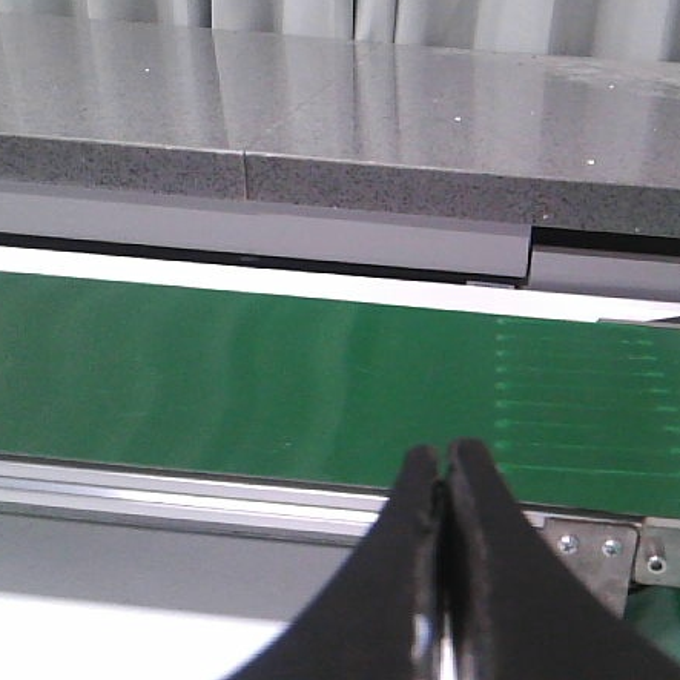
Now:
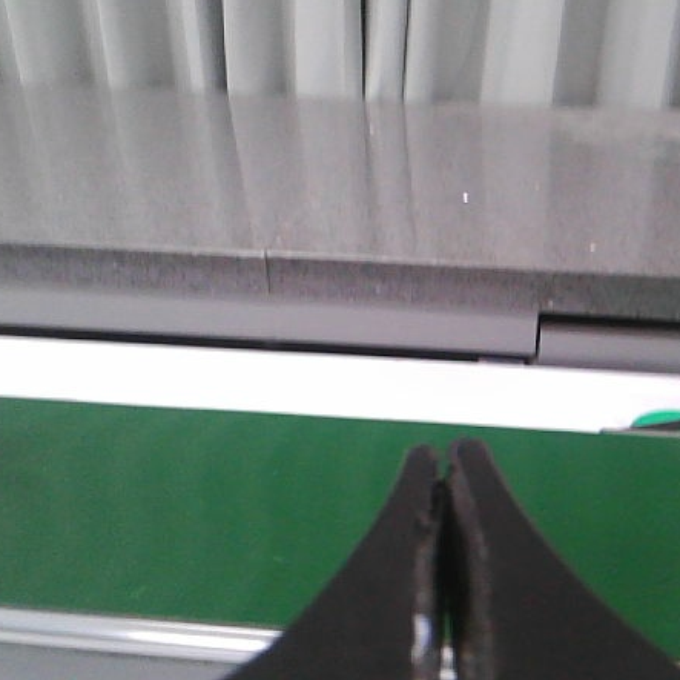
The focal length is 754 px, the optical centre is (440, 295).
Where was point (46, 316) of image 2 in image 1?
[8, 219]
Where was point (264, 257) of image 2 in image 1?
[243, 155]
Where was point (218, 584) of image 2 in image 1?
[179, 440]
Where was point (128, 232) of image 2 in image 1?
[98, 129]
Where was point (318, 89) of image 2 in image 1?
[306, 31]
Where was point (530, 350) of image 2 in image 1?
[521, 274]
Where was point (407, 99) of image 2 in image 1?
[398, 41]
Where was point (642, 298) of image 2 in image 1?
[641, 213]
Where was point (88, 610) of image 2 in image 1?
[30, 459]
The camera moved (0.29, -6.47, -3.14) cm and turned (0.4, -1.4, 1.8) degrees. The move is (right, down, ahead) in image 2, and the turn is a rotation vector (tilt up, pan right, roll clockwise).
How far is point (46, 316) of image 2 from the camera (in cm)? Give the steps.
Match in image 1: (8, 219)
Lens distortion: small
Without the rotation = (8, 219) rotated by (-0.4, 1.4, -1.8) degrees = (30, 238)
Parallax in y = 238 - 316 = -78 px
Pixels from centre = 238 - 295 = -57 px
Depth = (focal length * move down - pixels from centre * move ahead) / parallax = (754 * (-6.47) - (-57) * (-3.14)) / (-78) = (-4878.38 - 178.98) / (-78) = -5057.36 / (-78) = 64.8 cm
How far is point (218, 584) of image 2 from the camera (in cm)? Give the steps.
Match in image 1: (179, 440)
Lens distortion: small
Without the rotation = (179, 440) rotated by (-0.4, 1.4, -1.8) degrees = (204, 452)
Parallax in y = 452 - 584 = -132 px
Pixels from centre = 452 - 295 = 157 px
Depth = (focal length * move down - pixels from centre * move ahead) / parallax = (754 * (-6.47) - 157 * (-3.14)) / (-132) = (-4878.38 - (-492.98)) / (-132) = -4385.4 / (-132) = 33.2 cm
